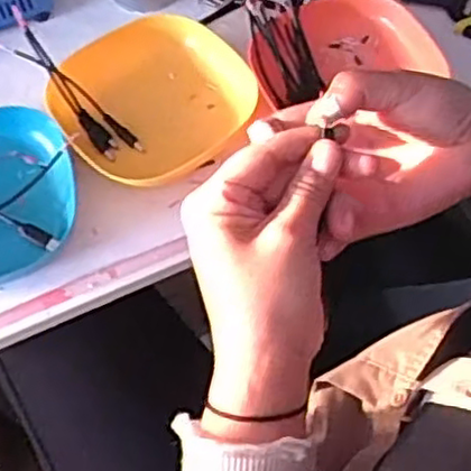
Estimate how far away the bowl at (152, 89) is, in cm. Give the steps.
Opposite edges: (73, 148), (238, 54)
Actual span: about 14.3 cm
Span in the image = sqrt((238 - 73)^2 + (148 - 54)^2) = 190 px
Focal length: about 770 px
Depth = focal length * actual span / span in the image = 770 * 14.3 / 190 = 58.0 cm
